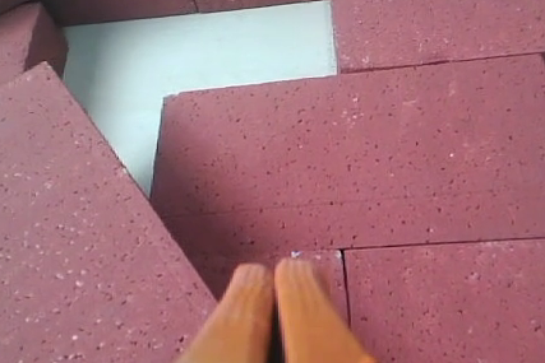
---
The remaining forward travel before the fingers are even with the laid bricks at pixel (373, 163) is 225 millimeters.
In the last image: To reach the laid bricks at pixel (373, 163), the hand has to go right.
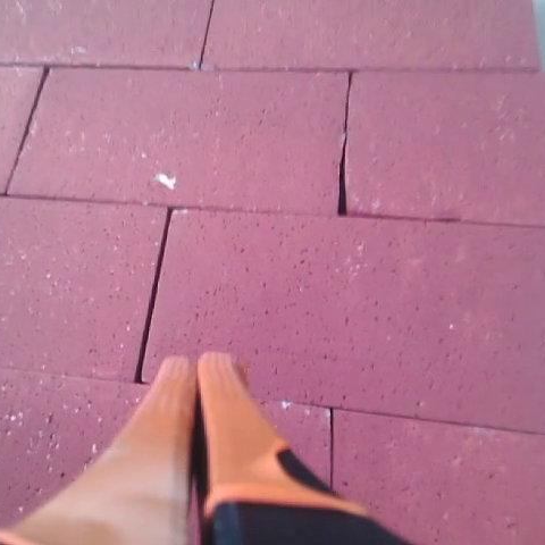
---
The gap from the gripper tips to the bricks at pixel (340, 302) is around 229 millimeters.
